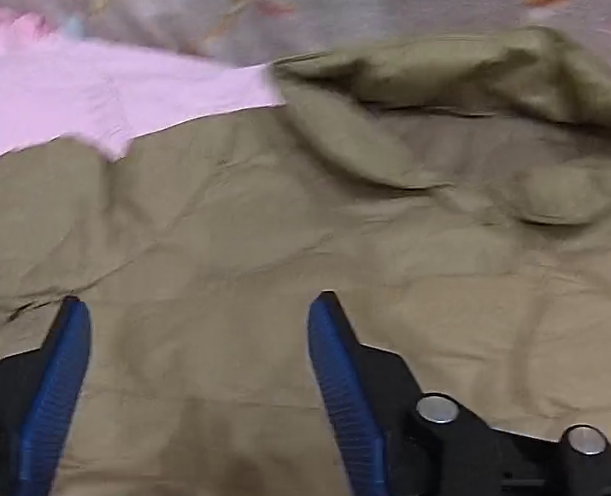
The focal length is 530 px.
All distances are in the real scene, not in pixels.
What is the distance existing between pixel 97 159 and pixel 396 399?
0.32 metres

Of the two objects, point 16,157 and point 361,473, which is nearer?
point 361,473

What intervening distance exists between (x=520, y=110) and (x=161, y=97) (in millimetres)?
296

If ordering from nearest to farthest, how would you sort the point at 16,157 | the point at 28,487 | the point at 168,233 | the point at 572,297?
the point at 28,487, the point at 572,297, the point at 168,233, the point at 16,157

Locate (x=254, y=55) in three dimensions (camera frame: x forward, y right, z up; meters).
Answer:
(0.509, -0.048, 0.194)

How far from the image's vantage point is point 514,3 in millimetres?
390

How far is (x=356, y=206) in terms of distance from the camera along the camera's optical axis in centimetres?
29.0

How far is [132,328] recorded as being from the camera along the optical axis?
246 millimetres

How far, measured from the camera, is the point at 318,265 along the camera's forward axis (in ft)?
0.87

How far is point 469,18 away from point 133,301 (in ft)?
1.18

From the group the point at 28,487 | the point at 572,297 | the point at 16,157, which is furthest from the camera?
the point at 16,157

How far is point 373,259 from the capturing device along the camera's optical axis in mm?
263

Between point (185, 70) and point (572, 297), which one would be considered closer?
point (572, 297)

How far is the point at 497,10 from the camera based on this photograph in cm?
40.1

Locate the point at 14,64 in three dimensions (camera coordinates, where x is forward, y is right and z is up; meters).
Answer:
(0.457, -0.293, 0.185)

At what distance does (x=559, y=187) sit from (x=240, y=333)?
0.18 metres

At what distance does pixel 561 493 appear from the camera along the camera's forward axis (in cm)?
6.9

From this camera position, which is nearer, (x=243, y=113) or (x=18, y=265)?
(x=18, y=265)

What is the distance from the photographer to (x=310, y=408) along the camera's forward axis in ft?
0.67

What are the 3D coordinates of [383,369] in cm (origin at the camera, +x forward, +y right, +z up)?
(9.4, 1.4, -2.2)

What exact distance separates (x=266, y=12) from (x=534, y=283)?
362mm

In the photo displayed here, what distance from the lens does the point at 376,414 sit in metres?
0.08

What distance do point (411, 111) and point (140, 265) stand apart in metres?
0.19
